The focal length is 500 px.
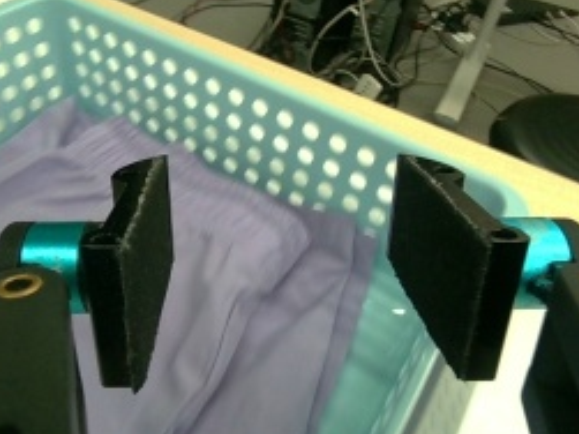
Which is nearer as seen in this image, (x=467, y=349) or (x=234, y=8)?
(x=467, y=349)

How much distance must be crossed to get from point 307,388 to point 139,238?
16.5 centimetres

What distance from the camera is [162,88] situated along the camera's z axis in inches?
11.03

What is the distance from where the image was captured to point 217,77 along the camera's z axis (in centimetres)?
25.7

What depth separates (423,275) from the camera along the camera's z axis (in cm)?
10.4

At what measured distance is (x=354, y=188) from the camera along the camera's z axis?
0.256 metres

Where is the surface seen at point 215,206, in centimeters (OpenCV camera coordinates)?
(-4.1, -0.6, 27.4)

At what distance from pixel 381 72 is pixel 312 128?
135.9cm

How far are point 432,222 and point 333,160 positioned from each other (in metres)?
0.157

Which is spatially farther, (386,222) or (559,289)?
(386,222)

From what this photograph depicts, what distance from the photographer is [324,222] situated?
0.889ft

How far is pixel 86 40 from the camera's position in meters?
0.288

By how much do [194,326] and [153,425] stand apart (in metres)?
0.048

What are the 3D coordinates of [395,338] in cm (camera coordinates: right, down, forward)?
(5.2, 6.0, 25.1)

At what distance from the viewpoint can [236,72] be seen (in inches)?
9.88

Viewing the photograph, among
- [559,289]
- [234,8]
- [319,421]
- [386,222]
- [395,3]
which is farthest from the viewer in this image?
[234,8]

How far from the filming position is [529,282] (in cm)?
8.8

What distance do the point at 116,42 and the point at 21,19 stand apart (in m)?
0.058

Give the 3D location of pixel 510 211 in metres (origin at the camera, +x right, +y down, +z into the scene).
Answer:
(0.089, -0.002, 0.211)

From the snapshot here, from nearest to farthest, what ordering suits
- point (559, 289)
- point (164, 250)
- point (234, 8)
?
point (559, 289), point (164, 250), point (234, 8)

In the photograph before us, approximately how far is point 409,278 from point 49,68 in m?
0.284

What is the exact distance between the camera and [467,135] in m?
1.427

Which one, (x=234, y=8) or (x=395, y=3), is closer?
(x=395, y=3)
